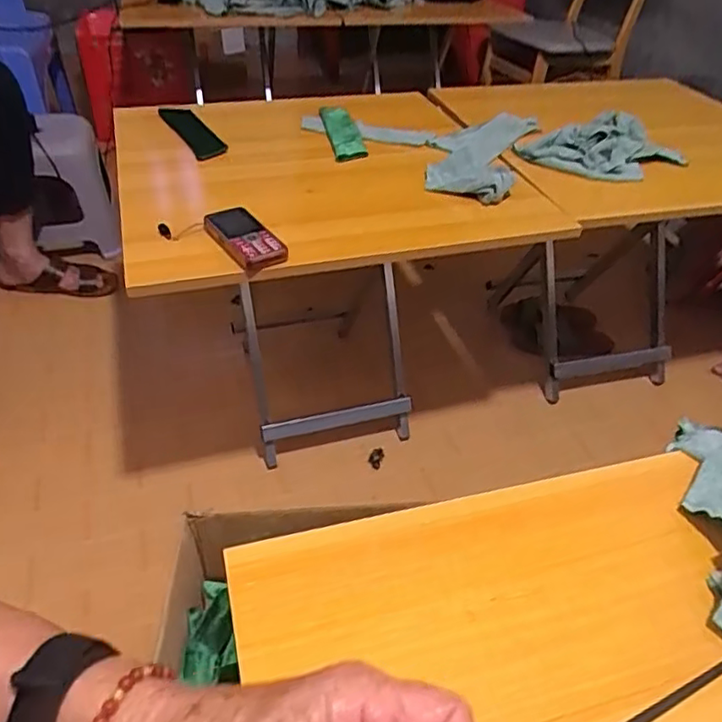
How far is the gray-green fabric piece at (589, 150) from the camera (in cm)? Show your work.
Opposite edges: (513, 150), (678, 151)
Actual span: about 27.1 cm
Span in the image = sqrt((678 - 513)^2 + (151 - 150)^2) = 165 px
Focal length: about 620 px
Distance = focal length * actual span / span in the image = 620 * 27.1 / 165 = 101.8 cm
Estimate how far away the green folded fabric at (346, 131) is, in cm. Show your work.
Opposite edges: (333, 107), (353, 160)
Actual span: about 9.9 cm
Span in the image = sqrt((353 - 333)^2 + (160 - 107)^2) = 57 px
Distance = focal length * actual span / span in the image = 620 * 9.9 / 57 = 107.7 cm
